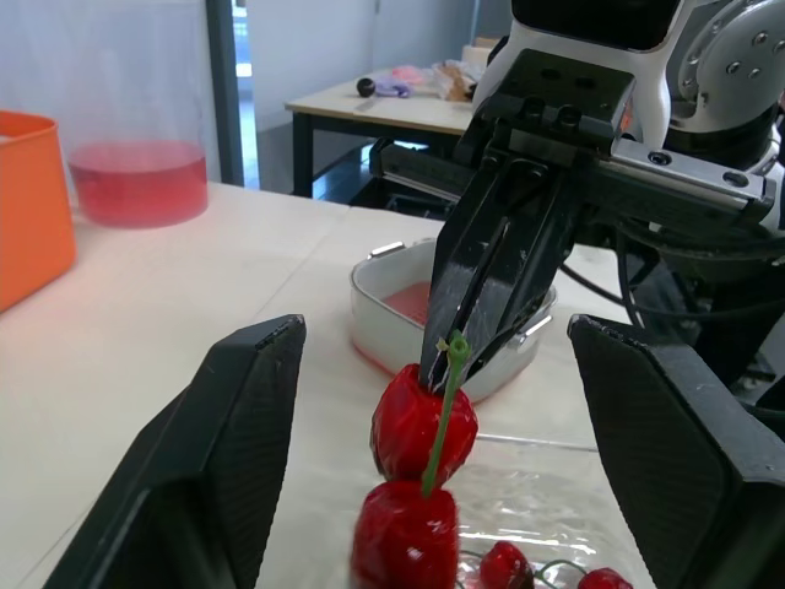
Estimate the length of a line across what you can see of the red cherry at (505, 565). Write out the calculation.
Actual size ≈ 2.5 cm
Opposite edges: (481, 565), (529, 565)
Size in pixels = 529 − 481 = 48 px
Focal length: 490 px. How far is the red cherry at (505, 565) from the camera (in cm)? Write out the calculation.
Depth = focal length × actual size / size in pixels = 490 × 2.5 / 48 = 25.5 cm
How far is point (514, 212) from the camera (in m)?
0.124
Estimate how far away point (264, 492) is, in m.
0.072
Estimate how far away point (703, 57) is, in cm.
19.3
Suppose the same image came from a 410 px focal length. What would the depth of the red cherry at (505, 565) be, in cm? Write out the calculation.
Depth = focal length × actual size / size in pixels = 410 × 2.5 / 48 = 21.4 cm
